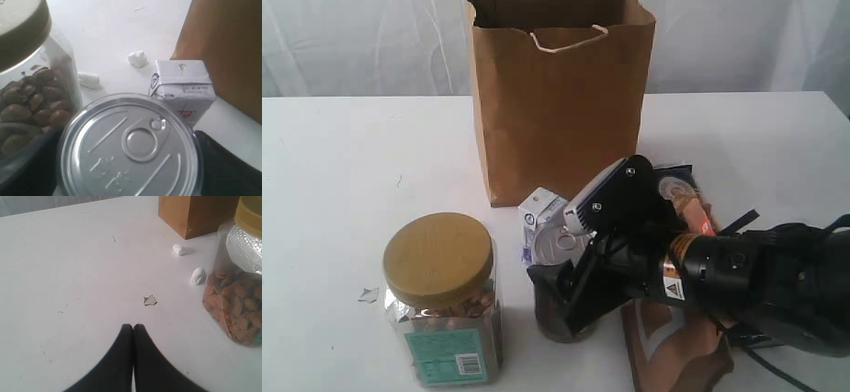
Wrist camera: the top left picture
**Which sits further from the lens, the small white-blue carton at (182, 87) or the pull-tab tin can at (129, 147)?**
The small white-blue carton

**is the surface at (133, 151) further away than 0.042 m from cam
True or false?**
True

